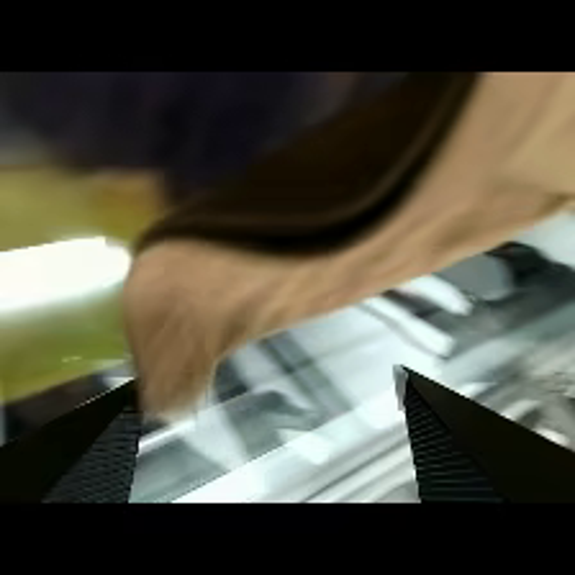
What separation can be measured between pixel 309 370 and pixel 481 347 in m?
0.15

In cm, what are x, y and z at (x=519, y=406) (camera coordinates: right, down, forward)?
(19.9, 8.7, 48.8)

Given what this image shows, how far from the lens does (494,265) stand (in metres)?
0.32

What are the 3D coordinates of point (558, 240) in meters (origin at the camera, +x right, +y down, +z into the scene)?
(0.164, -0.033, 0.349)

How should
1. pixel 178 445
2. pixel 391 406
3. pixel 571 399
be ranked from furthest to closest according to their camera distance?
pixel 571 399
pixel 391 406
pixel 178 445

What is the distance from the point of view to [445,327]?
1.077 feet

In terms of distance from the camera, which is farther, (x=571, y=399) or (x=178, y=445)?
(x=571, y=399)

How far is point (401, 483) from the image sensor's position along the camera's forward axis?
0.40 m

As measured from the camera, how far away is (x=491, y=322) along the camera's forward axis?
360 millimetres

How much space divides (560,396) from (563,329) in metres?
0.07

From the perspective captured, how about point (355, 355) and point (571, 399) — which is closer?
point (355, 355)

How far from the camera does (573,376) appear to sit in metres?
0.51

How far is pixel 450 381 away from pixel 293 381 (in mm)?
143

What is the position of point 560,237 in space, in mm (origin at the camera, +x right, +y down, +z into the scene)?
(166, -34, 349)

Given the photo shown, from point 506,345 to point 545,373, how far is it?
0.13 metres

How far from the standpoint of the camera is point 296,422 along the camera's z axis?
0.943 feet

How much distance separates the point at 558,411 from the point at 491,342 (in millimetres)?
148

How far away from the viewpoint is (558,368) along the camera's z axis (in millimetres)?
508

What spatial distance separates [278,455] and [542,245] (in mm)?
187

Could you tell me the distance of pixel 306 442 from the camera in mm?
307

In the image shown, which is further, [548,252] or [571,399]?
[571,399]

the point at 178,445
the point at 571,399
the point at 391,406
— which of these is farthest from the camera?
the point at 571,399

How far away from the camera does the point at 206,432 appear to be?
25.3cm
